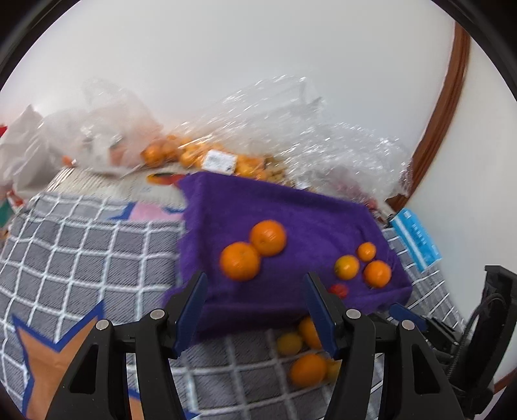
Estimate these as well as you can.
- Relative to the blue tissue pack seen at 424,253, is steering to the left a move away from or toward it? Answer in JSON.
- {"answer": "away from"}
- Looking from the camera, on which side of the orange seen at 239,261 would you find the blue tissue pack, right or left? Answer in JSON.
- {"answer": "right"}
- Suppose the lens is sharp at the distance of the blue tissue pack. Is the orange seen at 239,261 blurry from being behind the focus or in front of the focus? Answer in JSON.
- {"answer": "in front of the focus"}
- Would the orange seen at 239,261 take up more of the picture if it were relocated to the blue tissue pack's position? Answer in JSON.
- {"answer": "no"}
